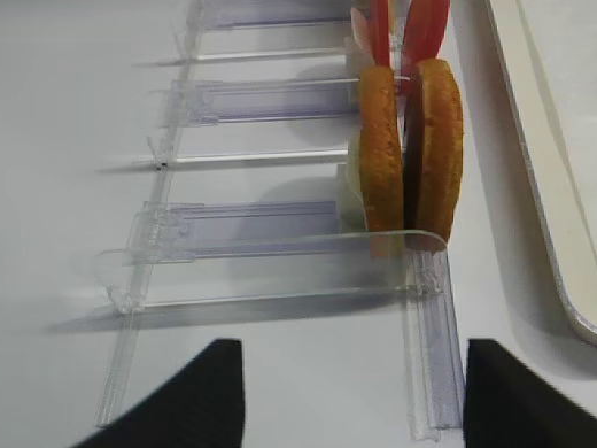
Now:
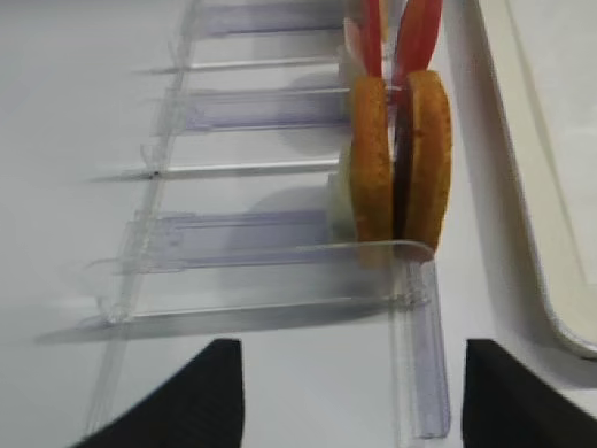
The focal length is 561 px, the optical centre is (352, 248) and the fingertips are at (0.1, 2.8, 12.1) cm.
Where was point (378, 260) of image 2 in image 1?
[389, 250]
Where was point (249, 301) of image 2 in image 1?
[260, 291]
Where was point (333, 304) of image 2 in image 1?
[344, 295]
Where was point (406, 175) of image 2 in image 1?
[417, 165]
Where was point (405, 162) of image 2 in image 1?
[415, 153]
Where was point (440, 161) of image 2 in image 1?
[451, 150]
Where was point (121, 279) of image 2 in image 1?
[130, 270]
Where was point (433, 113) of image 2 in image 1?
[444, 102]
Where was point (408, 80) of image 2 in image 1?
[417, 69]
